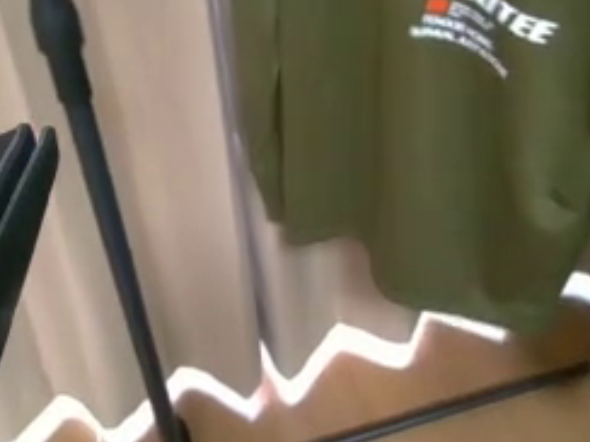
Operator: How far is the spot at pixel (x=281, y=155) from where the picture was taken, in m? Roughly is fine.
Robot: About 0.82 m from the camera.
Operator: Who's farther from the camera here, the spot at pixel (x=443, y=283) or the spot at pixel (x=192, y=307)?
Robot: The spot at pixel (x=192, y=307), I'd say.
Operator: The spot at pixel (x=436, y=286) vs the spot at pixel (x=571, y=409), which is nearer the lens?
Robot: the spot at pixel (x=436, y=286)
